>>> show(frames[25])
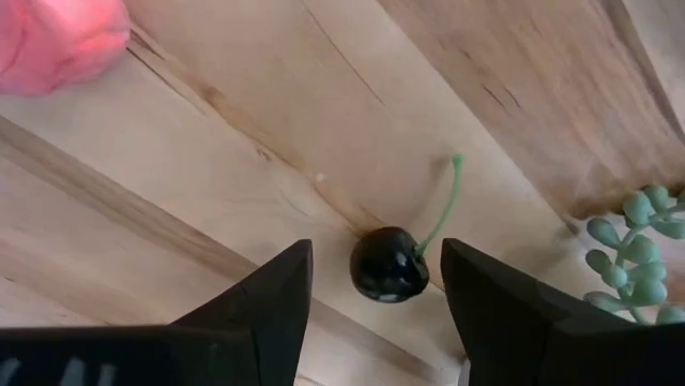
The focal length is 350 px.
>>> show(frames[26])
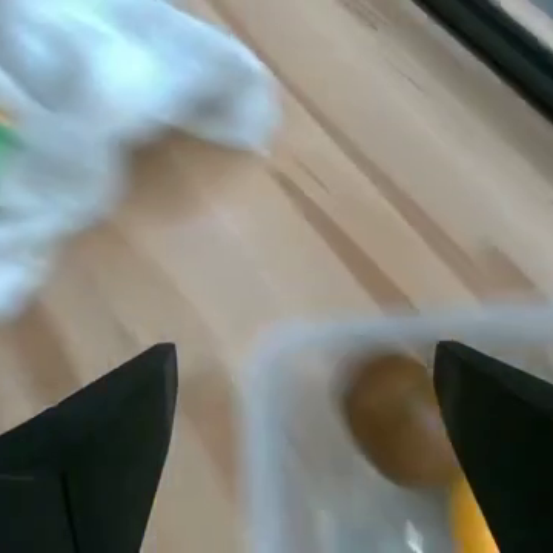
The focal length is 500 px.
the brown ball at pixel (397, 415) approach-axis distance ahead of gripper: 9 centimetres
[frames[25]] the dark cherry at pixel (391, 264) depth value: 11 centimetres
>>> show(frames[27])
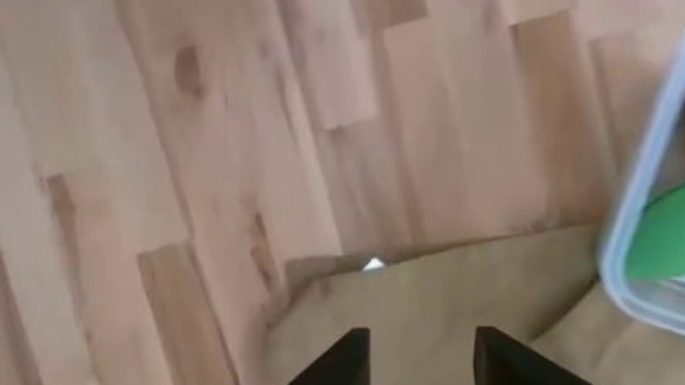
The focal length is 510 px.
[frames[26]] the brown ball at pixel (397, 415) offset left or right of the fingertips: 5 centimetres to the right
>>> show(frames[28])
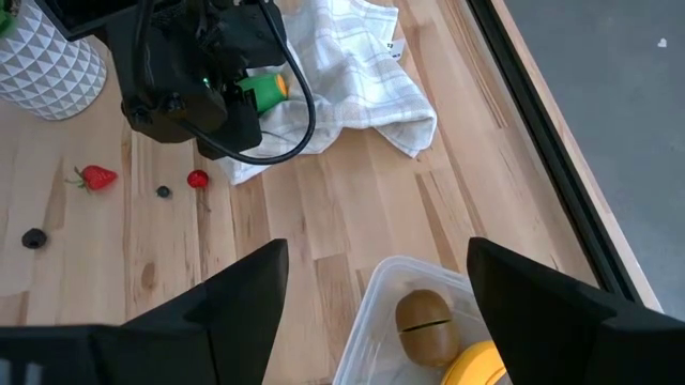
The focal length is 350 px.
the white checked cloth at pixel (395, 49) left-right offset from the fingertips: 5 centimetres to the right
